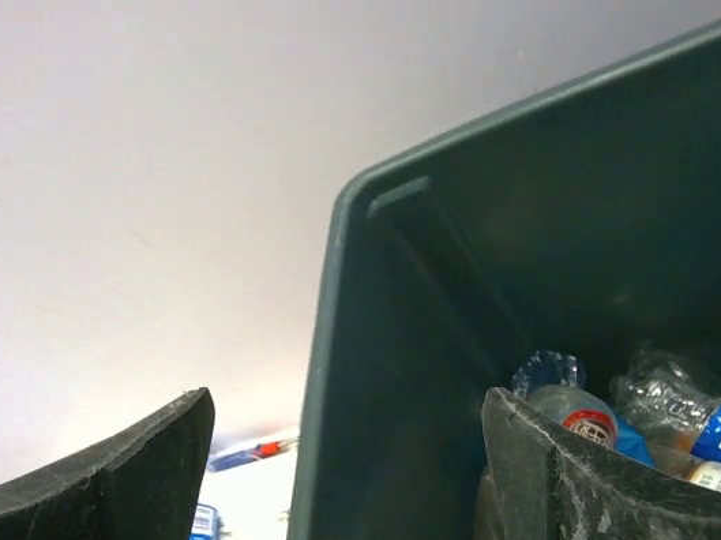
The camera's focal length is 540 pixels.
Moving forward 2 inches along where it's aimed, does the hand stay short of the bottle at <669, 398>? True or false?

True.

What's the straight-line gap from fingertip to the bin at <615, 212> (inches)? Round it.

9 inches.

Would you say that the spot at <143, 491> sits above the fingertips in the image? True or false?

False.

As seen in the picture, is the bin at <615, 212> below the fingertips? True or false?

False.

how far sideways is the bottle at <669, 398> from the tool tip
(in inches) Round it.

8 inches right.

